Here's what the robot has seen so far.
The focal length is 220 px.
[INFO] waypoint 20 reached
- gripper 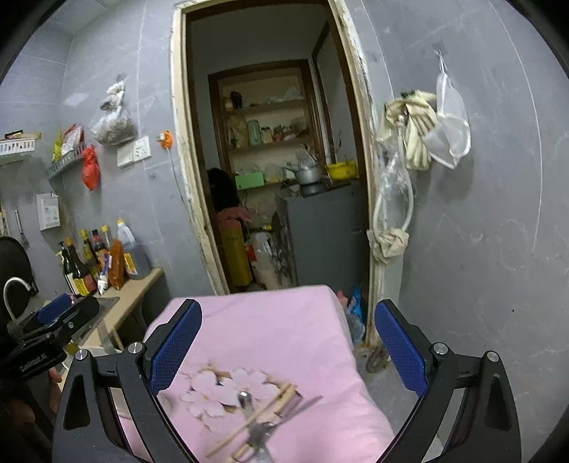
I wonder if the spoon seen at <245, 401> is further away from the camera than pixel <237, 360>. No
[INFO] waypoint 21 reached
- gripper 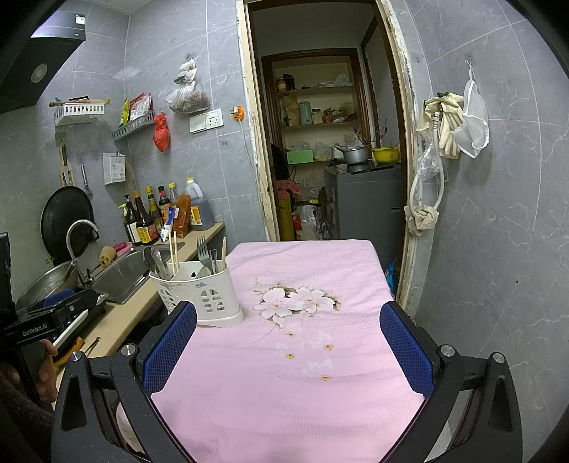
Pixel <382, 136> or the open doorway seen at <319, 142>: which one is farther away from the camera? The open doorway seen at <319, 142>
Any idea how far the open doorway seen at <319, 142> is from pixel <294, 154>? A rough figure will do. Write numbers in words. Thirty-four centimetres
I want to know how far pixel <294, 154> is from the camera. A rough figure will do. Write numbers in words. One hundred ninety-six centimetres
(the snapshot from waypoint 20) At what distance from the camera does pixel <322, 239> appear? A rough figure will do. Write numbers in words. One hundred twenty-four centimetres
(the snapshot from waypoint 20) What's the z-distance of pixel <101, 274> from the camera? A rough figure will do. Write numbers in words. Sixty-six centimetres
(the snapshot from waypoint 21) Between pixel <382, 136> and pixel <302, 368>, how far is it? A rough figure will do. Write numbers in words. One hundred eighty-eight centimetres
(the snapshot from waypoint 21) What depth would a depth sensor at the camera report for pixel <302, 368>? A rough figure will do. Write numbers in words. Thirty centimetres
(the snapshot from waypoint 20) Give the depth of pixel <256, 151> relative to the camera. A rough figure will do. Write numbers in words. One hundred ninety-six centimetres
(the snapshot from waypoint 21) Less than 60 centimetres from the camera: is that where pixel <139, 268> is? No
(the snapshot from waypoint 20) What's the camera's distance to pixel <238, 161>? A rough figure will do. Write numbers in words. One hundred ninety-eight centimetres
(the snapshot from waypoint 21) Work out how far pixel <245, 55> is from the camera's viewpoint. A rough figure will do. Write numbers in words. Seventy-one centimetres
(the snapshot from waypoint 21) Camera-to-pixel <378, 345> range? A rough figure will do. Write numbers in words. Thirty-two centimetres
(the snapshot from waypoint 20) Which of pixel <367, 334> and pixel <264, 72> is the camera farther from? Pixel <264, 72>
